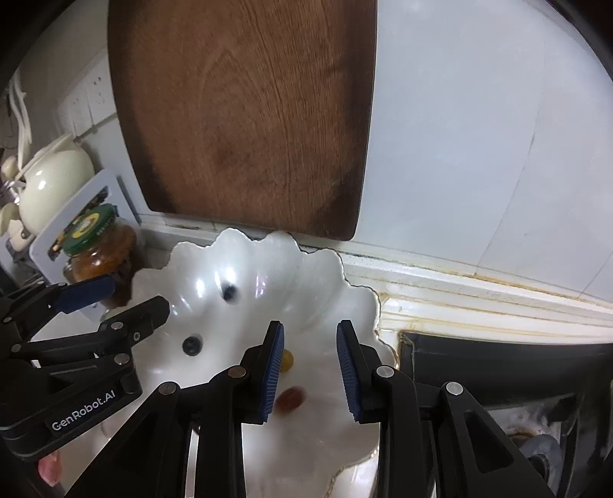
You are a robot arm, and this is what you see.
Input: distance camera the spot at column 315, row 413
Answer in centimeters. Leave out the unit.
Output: 18
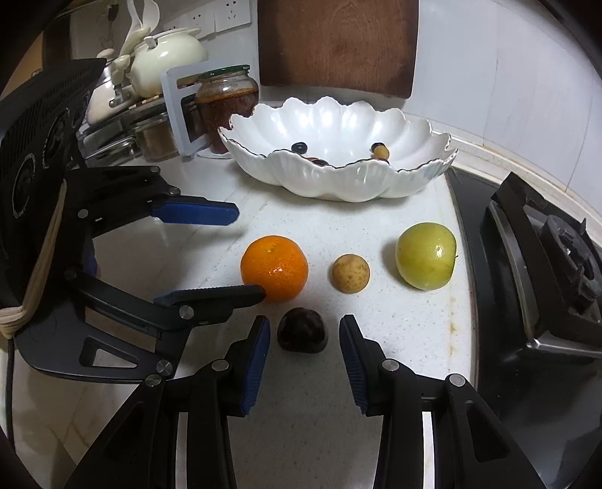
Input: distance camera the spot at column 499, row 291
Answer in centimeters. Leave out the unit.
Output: 15
